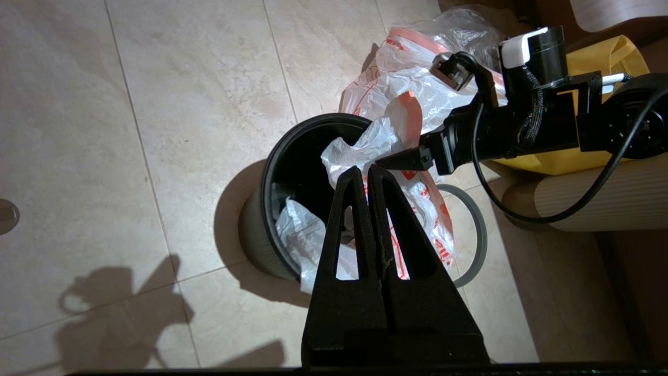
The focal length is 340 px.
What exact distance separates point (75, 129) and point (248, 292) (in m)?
0.424

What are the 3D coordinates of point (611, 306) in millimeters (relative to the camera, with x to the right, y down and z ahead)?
(803, 331, 971)

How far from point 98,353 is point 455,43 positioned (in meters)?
0.935

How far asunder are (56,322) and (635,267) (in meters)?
1.304

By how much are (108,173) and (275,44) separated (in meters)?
0.437

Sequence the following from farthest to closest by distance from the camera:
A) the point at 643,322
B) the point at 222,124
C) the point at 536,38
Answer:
the point at 643,322 > the point at 222,124 > the point at 536,38

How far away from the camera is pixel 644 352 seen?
92.8cm

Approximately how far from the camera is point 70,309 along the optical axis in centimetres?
56.1

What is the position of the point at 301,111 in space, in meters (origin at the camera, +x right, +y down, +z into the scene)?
(-0.071, -0.180, 0.762)

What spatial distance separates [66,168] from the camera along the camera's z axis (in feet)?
1.911

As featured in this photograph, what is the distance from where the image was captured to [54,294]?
1.823 feet

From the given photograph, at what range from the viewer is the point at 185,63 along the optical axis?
689 mm

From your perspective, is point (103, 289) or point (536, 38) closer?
point (536, 38)

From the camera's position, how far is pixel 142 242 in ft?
2.002

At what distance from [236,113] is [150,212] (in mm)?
258

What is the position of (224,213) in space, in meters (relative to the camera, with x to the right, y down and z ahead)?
(-0.214, 0.043, 0.668)

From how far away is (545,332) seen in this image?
892 millimetres

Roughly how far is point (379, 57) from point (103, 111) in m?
0.559

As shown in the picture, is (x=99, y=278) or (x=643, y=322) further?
(x=643, y=322)

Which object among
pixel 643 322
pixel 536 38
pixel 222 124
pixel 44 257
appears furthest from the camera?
pixel 643 322

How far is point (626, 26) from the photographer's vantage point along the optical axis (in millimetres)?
605

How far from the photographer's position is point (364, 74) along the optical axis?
809 mm

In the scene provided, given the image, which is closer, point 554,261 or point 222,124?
point 222,124
